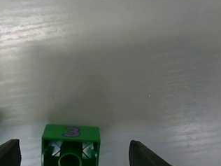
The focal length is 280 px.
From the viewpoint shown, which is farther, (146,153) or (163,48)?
(163,48)

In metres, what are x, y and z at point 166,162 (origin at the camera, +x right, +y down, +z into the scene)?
(0.022, 0.032, 0.111)

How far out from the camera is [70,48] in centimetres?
15.4

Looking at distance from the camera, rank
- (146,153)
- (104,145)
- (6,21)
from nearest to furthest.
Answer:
(146,153), (6,21), (104,145)

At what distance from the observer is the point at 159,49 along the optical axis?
159 mm

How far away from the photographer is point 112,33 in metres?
0.154

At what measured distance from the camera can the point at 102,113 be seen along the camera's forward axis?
16.4cm

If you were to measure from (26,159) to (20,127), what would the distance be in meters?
0.022

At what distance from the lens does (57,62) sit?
155 millimetres

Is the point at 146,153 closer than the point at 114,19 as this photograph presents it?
Yes

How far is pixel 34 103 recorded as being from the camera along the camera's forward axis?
0.159 m

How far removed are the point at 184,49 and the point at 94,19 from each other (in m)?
0.053

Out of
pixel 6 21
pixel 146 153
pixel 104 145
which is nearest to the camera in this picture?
pixel 146 153

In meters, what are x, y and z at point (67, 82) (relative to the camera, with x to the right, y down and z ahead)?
(-0.025, 0.000, 0.158)

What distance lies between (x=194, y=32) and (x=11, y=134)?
4.77 inches

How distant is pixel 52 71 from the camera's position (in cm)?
15.6

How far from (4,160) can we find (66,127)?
48 millimetres

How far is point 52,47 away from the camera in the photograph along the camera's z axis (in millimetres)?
153

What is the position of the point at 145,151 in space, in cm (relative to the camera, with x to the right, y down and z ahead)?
(1.6, 3.1, 12.5)

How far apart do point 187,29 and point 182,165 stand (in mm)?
84

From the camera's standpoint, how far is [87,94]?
0.161 metres

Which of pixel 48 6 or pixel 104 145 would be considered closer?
pixel 48 6

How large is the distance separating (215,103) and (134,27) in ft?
0.218
